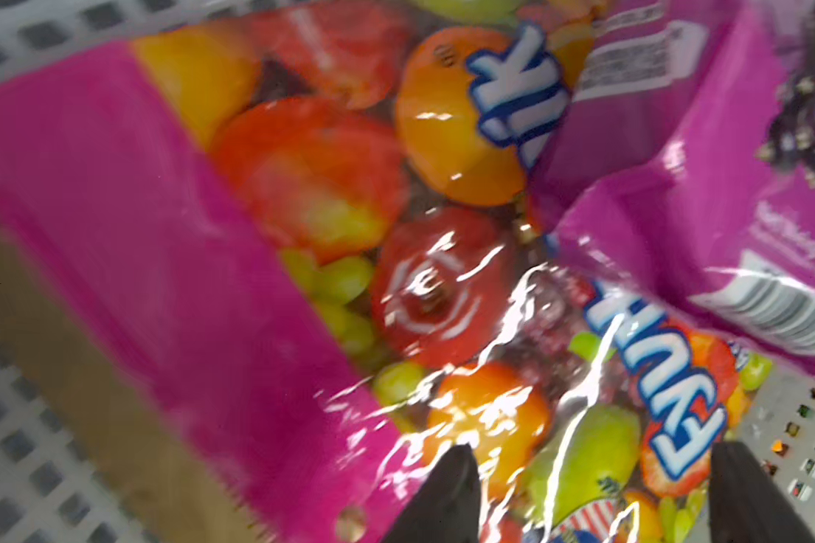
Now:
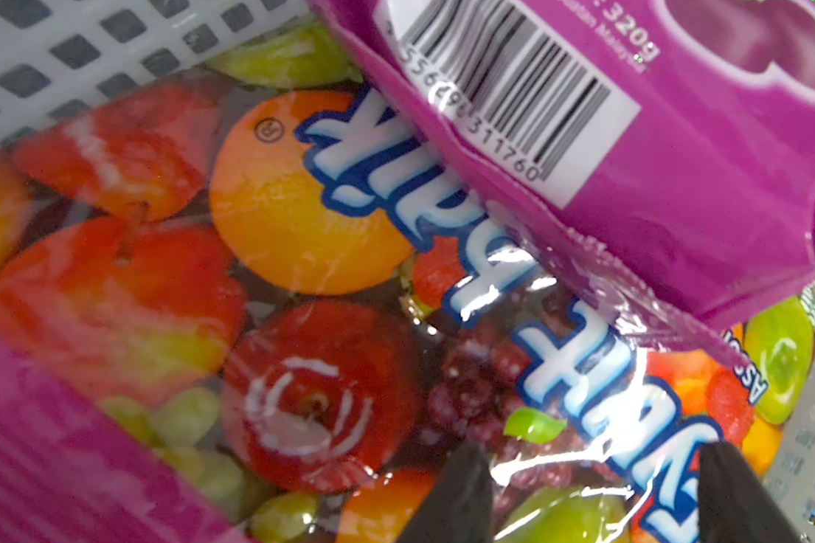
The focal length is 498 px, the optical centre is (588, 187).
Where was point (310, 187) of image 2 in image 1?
[468, 113]
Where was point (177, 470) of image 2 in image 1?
[327, 323]
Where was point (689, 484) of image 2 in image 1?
[688, 421]
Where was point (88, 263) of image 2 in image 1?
[297, 132]
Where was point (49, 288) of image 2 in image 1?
[265, 146]
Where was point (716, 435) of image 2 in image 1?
[712, 388]
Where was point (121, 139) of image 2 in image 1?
[334, 33]
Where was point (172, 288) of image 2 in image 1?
[355, 170]
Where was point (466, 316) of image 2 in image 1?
[558, 249]
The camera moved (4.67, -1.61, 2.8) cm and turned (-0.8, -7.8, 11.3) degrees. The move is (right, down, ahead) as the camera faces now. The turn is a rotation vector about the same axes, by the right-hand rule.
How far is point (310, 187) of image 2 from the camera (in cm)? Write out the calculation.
In image 1: (468, 113)
Lens distortion: small
With the camera's turn undone = (468, 113) rotated by (0.8, 7.8, -11.3) degrees = (525, 126)
Parallax in x = 525 - 310 = 215 px
Pixels from centre = 525 - 588 = -63 px
Depth = (focal length * move right - pixels from centre * move ahead) / parallax = (498 * 4.67 - (-63) * 2.8) / 215 = (2325.66 - (-176.4)) / 215 = 2502.06 / 215 = 11.6 cm
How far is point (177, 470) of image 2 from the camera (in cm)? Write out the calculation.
In image 1: (327, 323)
Lens distortion: small, but non-square pixels can throw off triangulation
Depth by eye ≈ 10.5 cm
